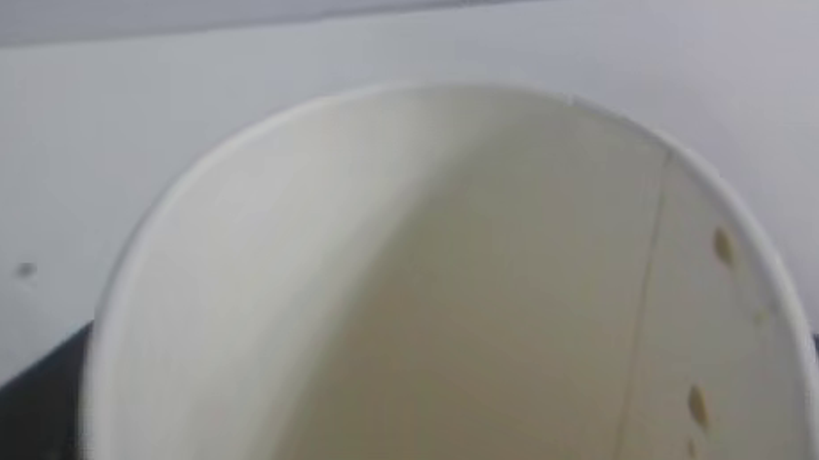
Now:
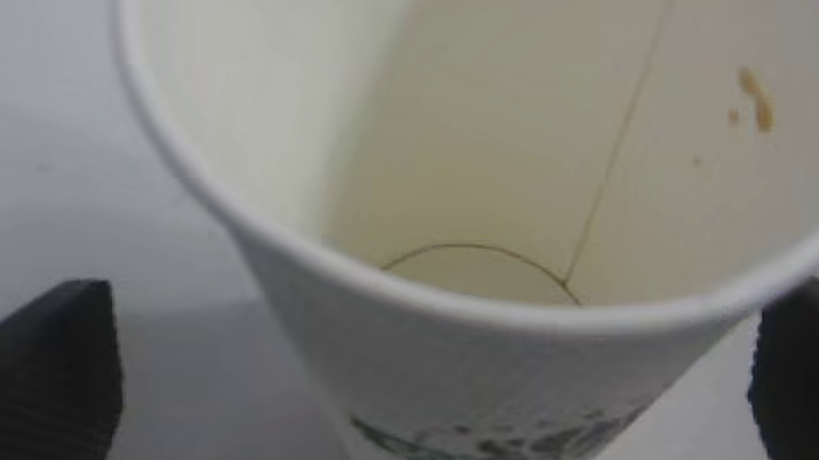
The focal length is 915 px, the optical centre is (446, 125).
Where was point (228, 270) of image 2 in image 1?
out of view
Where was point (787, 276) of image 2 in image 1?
moved
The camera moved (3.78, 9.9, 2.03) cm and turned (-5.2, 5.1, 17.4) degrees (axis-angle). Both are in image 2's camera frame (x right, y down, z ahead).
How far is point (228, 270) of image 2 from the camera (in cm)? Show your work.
Same point in image 1: out of view, so can't triangulate
Depth by eye ~ 22.3 cm
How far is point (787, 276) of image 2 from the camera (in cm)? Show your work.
Same point in image 1: it moved, so can't triangulate
Depth by eye ~ 8.3 cm
